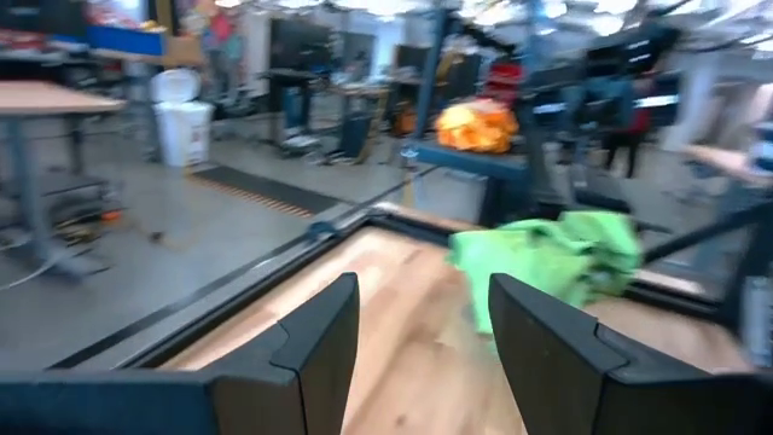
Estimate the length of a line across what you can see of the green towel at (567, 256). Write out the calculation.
True size ≈ 24.1 cm
Edge pixels: (470, 284), (635, 237)
Apparent size = √((635 − 470)² + (284 − 237)²) = 172 px
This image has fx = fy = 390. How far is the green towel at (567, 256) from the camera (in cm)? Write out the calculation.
Depth = focal length × true size / apparent size = 390 × 24.1 / 172 = 54.6 cm
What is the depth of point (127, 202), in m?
2.98
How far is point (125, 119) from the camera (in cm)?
439.1
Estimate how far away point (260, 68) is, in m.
5.20
